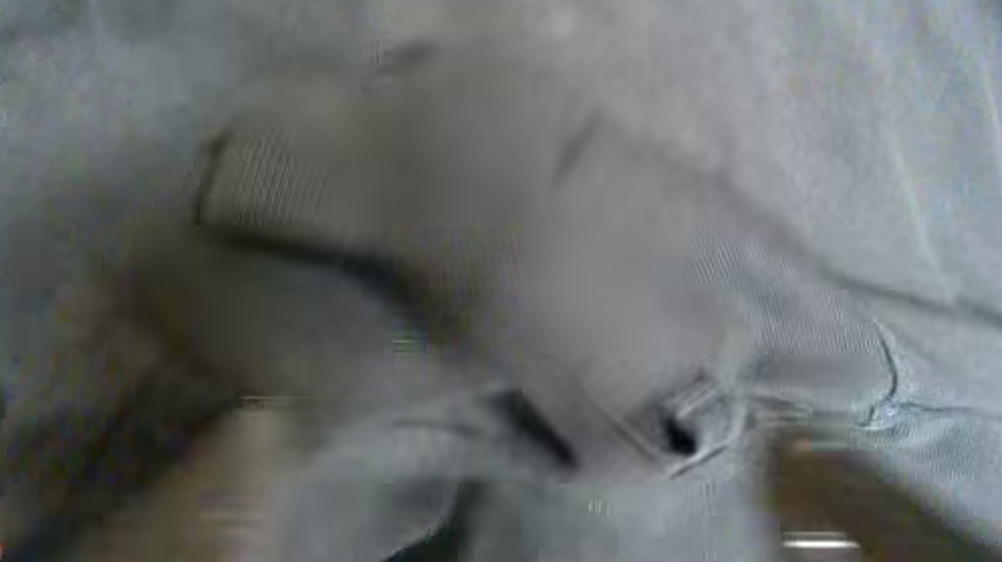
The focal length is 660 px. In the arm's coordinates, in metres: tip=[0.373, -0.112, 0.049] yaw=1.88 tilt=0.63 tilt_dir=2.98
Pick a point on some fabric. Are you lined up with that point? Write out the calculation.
Fabric: pixel (851, 19)
Where the gripper would land if lowered straight down: (446, 377)
Offset right in the picture: about 0.121 m
Offset up in the picture: about 0.098 m
Picture right, in the arm's axes = (cos(yaw), sin(yaw)) = (cos(1.88), sin(1.88)) = (-0.304, 0.953)
Picture up, in the arm's axes = (-sin(yaw), cos(yaw)) = (-0.953, -0.304)
Move = offset right * picture right + offset up * picture up = 0.121 * (-0.304, 0.953) + 0.098 * (-0.953, -0.304) = (-0.130, 0.086) m
New position = tip + move = (0.373, -0.112) + (-0.130, 0.086) = (0.243, -0.026) m
Length of the move = sqrt((-0.130)^2 + 0.086^2) = 0.156 m
Lined up (within 0.02 m)? 0.156 >= 0.02, so no
